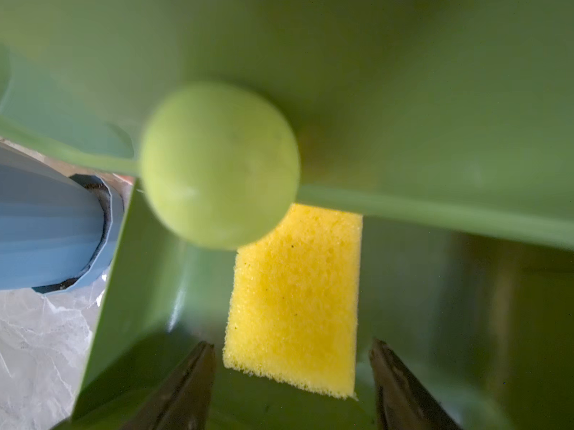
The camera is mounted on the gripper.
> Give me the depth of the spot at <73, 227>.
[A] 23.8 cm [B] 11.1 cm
A
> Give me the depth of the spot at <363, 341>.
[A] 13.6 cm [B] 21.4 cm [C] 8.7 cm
A
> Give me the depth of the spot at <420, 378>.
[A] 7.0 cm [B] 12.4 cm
B
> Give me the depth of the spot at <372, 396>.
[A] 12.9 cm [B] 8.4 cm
A
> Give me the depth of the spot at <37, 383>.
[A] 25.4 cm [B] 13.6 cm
A
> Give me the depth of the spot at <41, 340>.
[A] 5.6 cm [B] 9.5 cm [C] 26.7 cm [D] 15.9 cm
C
